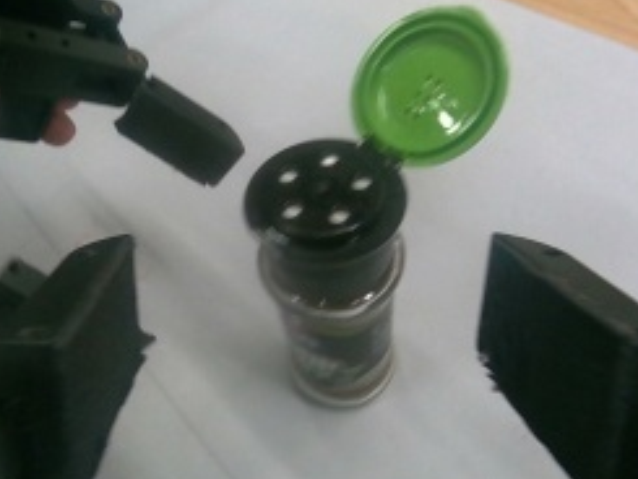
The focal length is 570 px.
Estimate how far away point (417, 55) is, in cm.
14.4
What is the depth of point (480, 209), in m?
0.257
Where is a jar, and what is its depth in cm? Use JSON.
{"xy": [334, 308], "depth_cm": 15.3}
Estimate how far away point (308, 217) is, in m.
0.135
